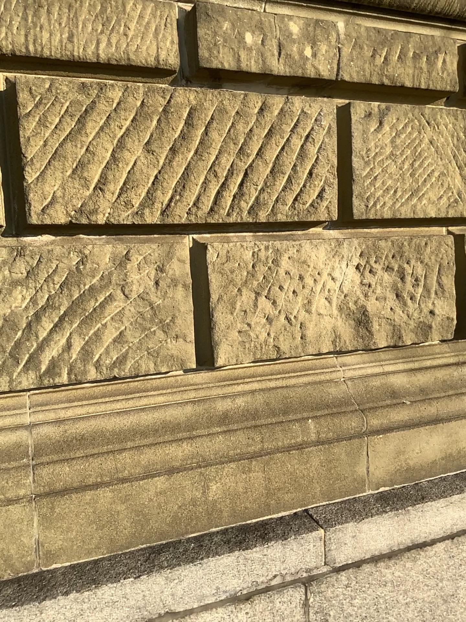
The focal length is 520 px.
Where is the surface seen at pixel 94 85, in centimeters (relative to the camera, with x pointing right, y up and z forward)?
(-43, 68, 161)

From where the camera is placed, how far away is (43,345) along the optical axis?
5.27ft

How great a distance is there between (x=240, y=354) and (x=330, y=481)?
58 cm

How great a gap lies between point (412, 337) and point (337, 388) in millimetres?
407

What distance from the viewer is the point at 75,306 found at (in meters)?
1.64

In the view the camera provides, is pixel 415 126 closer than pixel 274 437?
No

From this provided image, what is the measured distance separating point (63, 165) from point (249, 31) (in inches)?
31.3

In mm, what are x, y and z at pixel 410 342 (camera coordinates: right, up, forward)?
(741, -160, 2141)

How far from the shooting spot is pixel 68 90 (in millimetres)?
1579

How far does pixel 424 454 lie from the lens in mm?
2053

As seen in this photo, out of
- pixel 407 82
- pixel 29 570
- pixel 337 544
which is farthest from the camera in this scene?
pixel 407 82

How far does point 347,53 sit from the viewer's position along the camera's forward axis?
191 centimetres

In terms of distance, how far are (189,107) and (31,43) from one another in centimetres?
51

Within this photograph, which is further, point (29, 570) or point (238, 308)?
point (238, 308)

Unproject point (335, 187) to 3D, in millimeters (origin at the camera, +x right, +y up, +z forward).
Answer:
(391, 444, 1954)

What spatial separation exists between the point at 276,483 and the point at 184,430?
0.38 metres

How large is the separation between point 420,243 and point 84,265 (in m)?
1.33

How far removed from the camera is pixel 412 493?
6.26 feet

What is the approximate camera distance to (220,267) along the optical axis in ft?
5.94

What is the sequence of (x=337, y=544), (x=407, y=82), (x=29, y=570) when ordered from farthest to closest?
(x=407, y=82), (x=337, y=544), (x=29, y=570)

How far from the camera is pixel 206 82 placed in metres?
1.77

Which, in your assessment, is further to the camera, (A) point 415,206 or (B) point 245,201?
(A) point 415,206

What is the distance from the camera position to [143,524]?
165 cm
